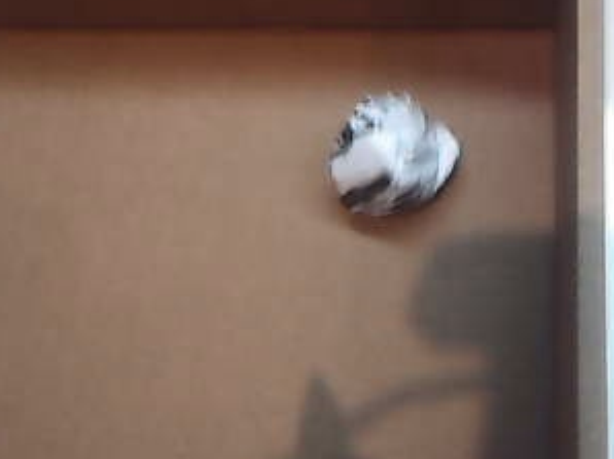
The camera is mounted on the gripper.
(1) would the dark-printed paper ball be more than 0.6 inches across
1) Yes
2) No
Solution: 1) Yes
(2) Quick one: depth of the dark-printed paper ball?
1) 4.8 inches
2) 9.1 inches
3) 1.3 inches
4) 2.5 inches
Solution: 2) 9.1 inches
